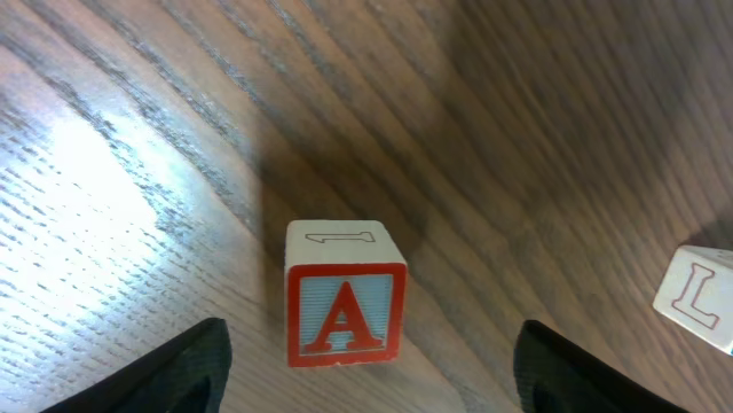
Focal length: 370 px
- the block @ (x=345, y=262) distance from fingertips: 2.2 cm
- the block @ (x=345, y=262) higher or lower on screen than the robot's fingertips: higher
